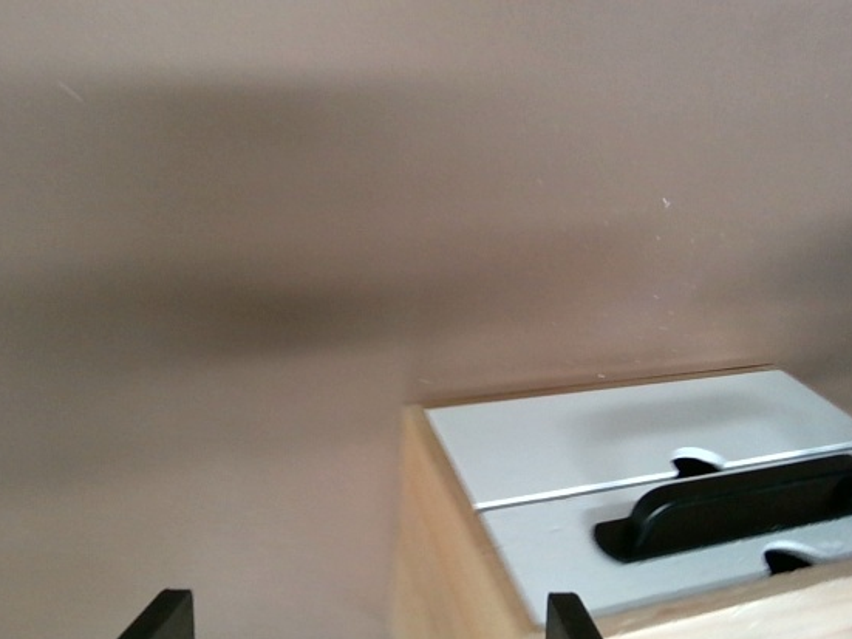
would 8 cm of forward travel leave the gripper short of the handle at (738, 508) yes
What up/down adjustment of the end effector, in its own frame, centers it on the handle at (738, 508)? 2.8 cm down
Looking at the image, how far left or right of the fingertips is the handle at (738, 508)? 19.8 cm right
